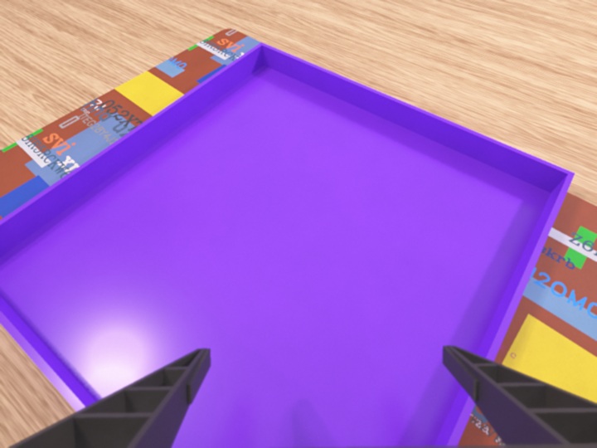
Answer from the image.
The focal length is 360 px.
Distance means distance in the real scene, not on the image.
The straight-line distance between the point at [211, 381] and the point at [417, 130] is 23.1 centimetres.
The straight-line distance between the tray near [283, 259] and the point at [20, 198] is 19.8 centimetres.
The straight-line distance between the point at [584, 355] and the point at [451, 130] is 16.3 centimetres.
